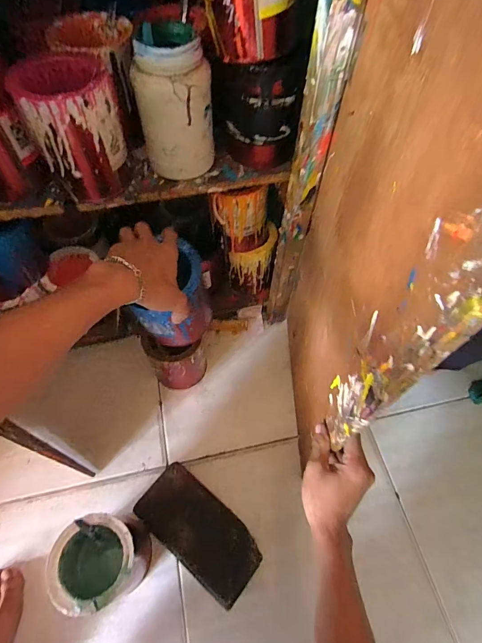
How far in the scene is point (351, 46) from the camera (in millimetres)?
368

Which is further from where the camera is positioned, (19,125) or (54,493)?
(54,493)

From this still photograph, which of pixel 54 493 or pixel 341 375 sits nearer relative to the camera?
pixel 341 375

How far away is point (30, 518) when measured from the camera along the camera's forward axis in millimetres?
605

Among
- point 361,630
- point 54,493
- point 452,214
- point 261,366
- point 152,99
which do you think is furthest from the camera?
point 261,366

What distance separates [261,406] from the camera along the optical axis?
71.8 centimetres

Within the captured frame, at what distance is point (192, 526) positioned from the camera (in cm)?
55.1

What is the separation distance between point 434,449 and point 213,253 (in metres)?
0.58

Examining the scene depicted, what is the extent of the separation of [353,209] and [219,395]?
47.1 centimetres

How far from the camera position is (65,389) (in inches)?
30.42

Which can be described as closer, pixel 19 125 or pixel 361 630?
pixel 361 630

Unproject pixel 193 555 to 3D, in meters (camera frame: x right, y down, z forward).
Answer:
(-0.072, 0.356, 0.530)

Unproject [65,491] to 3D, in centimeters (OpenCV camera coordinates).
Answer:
(-31.4, 30.3, 62.3)

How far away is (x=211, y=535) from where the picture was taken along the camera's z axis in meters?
0.54

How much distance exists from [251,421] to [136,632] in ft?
1.21

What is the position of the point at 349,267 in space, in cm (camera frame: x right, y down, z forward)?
(12.1, -6.0, 39.1)

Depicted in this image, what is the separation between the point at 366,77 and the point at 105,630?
0.80m

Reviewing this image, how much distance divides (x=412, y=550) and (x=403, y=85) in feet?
2.18

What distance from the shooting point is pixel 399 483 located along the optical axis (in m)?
0.63

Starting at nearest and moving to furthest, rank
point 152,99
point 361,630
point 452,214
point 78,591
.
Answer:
point 452,214 < point 361,630 < point 152,99 < point 78,591

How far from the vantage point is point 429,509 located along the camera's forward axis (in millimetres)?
621

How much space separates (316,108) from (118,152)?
0.26 meters

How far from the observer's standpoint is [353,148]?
0.38 m
